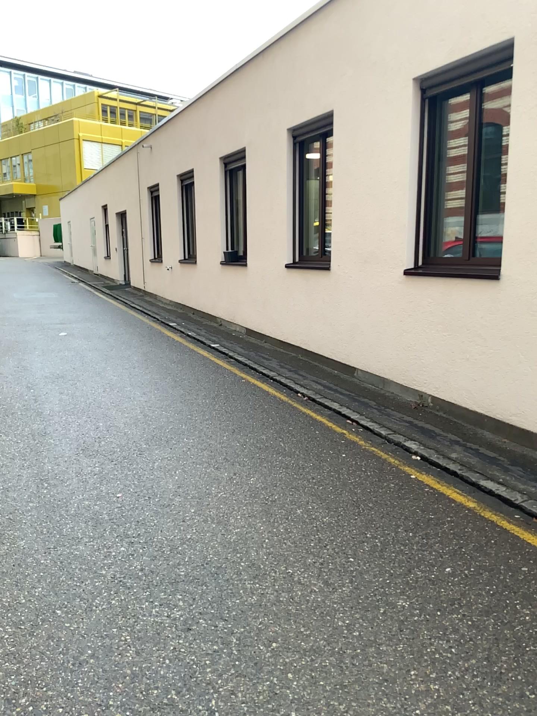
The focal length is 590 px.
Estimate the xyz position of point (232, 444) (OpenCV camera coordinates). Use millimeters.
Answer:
(-269, 724, 4547)

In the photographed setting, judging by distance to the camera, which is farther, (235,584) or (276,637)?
(235,584)

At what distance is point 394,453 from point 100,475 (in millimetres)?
2135

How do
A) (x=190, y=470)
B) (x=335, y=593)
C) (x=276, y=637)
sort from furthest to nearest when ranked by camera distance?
(x=190, y=470) > (x=335, y=593) > (x=276, y=637)

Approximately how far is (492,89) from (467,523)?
3.21 meters

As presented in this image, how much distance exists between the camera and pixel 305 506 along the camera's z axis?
353 centimetres

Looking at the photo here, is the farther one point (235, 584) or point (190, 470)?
point (190, 470)

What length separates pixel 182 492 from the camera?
3.64 meters

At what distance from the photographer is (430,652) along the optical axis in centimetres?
230

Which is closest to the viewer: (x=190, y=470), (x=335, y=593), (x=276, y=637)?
(x=276, y=637)

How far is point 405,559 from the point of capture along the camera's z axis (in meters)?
2.96

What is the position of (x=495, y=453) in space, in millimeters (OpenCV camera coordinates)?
(1685, 762, 4398)

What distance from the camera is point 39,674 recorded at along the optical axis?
6.93 ft

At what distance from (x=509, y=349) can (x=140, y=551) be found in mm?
3132

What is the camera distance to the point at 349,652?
228 centimetres

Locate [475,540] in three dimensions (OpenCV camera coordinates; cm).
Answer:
(112, 102, 318)

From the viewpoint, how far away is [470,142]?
470cm

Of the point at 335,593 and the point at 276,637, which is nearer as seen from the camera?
the point at 276,637

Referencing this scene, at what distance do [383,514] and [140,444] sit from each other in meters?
1.91

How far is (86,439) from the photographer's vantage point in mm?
4477

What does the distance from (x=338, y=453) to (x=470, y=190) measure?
2.31 m

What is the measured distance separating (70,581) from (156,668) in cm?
70

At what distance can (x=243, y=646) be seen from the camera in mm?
2277
